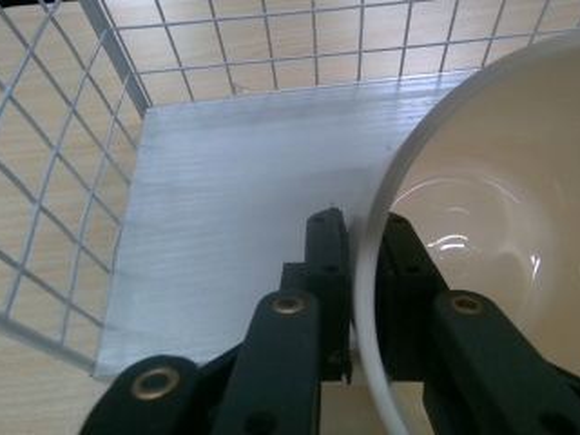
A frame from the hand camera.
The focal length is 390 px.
Prompt: Can you tell me whether the spot at (x=515, y=348) or the spot at (x=470, y=28) is closer to the camera?
Response: the spot at (x=515, y=348)

Prompt: what is distance of the spot at (x=17, y=234) to the camera
Response: 21.2 centimeters

Prompt: is the camera less than 10 centimeters away from the spot at (x=412, y=57)
True or false?
Response: false

Prompt: What depth would a depth sensor at the camera report for the spot at (x=412, y=294)?
Response: 7.5 centimeters

Prompt: If I'm looking through this camera, how far away is the spot at (x=281, y=115)?
Response: 22.6 centimeters

Prompt: distance from camera to the spot at (x=481, y=341)?
Response: 6.0 centimeters

Prompt: how far away is the spot at (x=470, y=28) from the spot at (x=515, y=348)
Response: 29.1 centimeters

Prompt: What's the straight distance from the spot at (x=281, y=115) over to the spot at (x=17, y=234)?
Response: 15.3 centimeters

